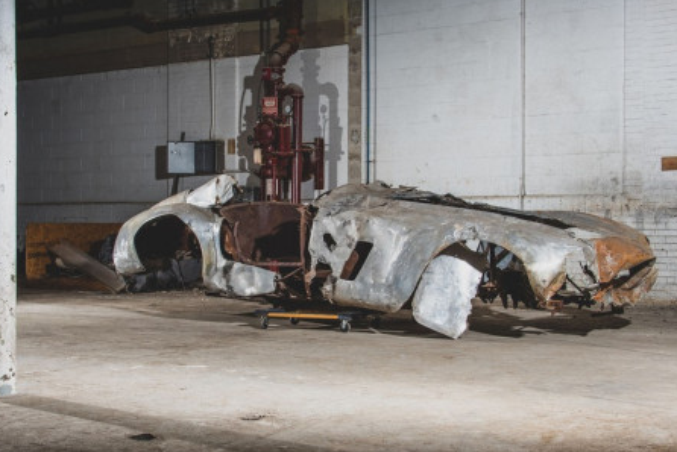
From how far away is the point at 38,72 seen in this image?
14.8 metres

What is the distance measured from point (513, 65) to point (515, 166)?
4.12 feet

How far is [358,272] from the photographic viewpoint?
6979mm

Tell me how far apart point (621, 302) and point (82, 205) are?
1009cm

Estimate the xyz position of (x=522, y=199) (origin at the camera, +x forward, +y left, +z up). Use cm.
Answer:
(1048, -229, 33)

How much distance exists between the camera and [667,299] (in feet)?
31.8

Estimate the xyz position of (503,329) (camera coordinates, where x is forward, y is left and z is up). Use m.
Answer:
(7.65, -1.49, -0.94)

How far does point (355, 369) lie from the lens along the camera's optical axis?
5430 millimetres

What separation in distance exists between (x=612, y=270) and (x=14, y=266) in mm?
4233

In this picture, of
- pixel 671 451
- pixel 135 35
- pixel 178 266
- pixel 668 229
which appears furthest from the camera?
pixel 135 35

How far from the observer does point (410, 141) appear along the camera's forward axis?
37.0 feet

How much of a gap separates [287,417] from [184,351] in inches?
90.7

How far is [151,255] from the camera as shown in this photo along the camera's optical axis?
10.3 m

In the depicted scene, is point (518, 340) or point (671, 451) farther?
point (518, 340)

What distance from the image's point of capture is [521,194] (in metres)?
10.5

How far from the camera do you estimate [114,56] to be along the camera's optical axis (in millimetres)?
13919

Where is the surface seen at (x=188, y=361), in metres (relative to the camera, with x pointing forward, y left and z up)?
(5.63, 1.01, -0.92)

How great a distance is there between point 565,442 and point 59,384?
2.81 metres

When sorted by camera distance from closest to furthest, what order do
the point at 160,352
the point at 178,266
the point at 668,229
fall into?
the point at 160,352, the point at 668,229, the point at 178,266

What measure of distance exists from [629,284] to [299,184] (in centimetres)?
554

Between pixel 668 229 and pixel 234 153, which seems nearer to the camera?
pixel 668 229

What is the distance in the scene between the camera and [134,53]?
540 inches

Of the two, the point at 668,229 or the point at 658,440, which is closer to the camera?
the point at 658,440
